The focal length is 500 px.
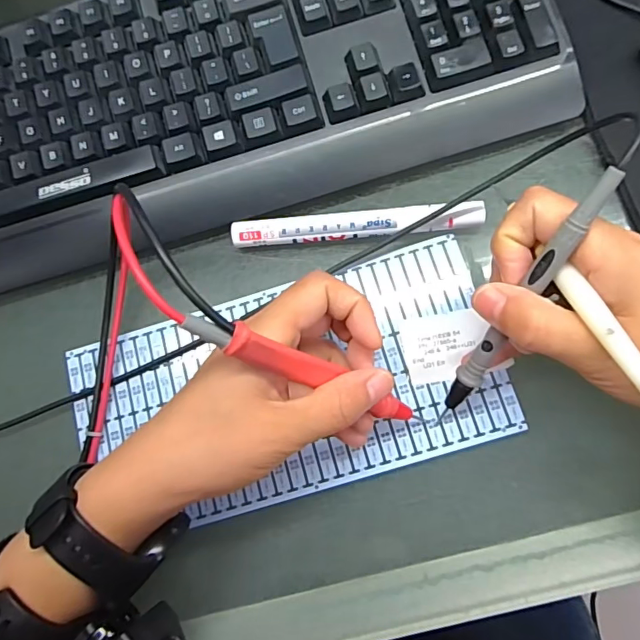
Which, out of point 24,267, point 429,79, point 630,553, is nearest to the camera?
point 630,553

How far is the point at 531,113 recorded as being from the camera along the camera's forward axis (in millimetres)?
289

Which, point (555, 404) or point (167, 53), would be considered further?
point (167, 53)

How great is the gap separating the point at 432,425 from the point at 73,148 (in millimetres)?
255

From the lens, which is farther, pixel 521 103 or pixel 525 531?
pixel 521 103

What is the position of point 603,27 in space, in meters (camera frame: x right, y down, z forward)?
(0.174, -0.179, 0.303)

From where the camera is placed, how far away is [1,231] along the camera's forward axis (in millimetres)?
292

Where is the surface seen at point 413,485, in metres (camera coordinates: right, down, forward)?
(0.049, 0.087, 0.261)

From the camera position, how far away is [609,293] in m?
0.197

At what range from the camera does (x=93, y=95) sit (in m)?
0.289

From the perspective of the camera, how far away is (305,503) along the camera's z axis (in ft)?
0.865

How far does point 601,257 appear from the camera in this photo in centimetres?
19.5

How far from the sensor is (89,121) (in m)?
0.287

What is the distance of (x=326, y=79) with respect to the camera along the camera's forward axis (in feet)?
0.946

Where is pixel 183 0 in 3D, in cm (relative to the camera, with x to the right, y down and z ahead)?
(-8.0, -18.9, 29.2)

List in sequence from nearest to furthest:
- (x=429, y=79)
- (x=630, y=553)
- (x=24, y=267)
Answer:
(x=630, y=553)
(x=429, y=79)
(x=24, y=267)

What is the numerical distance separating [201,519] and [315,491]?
6.3 centimetres

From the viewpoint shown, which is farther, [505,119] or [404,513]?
[505,119]

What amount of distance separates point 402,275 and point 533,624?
0.353 m

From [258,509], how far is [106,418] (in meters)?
0.100

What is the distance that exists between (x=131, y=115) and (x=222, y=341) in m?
0.175

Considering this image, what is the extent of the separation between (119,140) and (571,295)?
0.827 feet

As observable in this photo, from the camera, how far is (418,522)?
25.9 centimetres
